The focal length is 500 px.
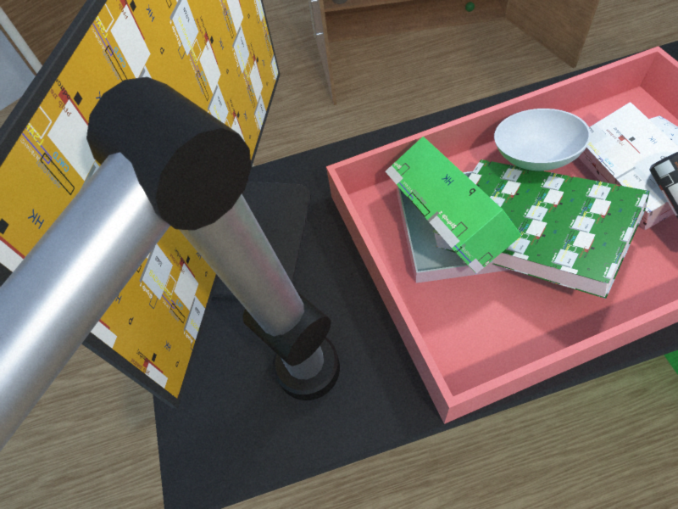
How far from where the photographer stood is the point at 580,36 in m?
2.046

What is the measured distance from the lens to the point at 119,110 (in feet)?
0.923

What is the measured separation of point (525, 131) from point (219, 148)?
2.163ft

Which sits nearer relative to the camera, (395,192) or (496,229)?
(496,229)

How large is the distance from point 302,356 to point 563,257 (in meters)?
0.358

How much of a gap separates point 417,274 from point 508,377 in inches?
7.71

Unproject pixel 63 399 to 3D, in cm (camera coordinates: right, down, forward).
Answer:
(-87.5, 46.1, 159.8)

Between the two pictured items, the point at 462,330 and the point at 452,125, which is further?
the point at 452,125

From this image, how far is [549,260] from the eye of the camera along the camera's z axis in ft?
2.128

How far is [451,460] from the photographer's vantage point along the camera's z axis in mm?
1392

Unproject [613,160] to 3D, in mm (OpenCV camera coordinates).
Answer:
(405, -138, 743)

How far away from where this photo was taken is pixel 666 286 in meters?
0.696

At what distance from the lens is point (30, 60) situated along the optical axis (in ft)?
5.053

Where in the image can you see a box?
[630,157]

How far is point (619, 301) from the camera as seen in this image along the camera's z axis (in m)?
0.691

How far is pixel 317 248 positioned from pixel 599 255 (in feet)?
1.293

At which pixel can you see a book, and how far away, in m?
(562, 224), 0.678 m

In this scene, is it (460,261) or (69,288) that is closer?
(69,288)

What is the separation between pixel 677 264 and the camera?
0.712 meters

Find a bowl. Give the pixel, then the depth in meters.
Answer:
(541, 138), 0.805 meters
